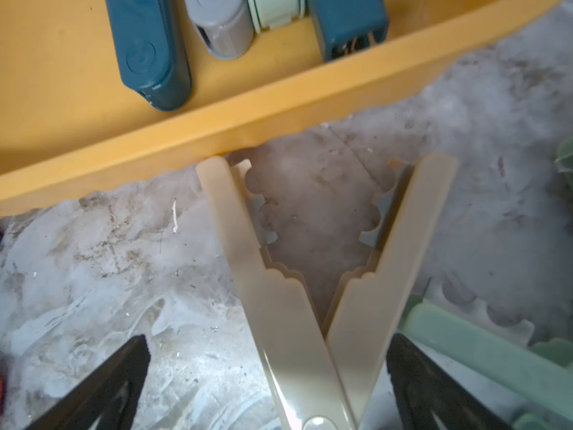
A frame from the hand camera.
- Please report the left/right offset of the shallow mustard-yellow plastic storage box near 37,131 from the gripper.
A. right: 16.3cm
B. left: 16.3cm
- B.
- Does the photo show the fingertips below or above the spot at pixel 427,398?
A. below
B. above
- B.
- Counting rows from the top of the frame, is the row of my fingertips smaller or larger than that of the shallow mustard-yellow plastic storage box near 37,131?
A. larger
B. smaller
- A.
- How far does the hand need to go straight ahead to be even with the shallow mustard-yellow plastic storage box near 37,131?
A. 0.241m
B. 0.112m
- B.
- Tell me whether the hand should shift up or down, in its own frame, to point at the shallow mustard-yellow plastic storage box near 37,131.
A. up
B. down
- A.
